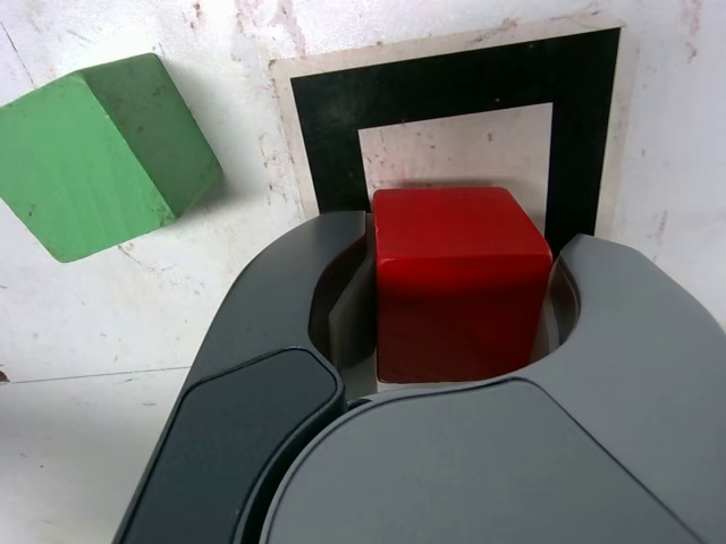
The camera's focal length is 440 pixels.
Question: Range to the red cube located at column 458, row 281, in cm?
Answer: 10.1cm

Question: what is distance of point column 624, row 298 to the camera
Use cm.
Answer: 7.8cm

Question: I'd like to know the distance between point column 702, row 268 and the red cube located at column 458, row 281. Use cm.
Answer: 12.3cm

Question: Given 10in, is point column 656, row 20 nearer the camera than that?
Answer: yep

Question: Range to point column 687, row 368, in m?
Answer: 0.064m

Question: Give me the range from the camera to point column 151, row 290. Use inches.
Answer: 6.9in

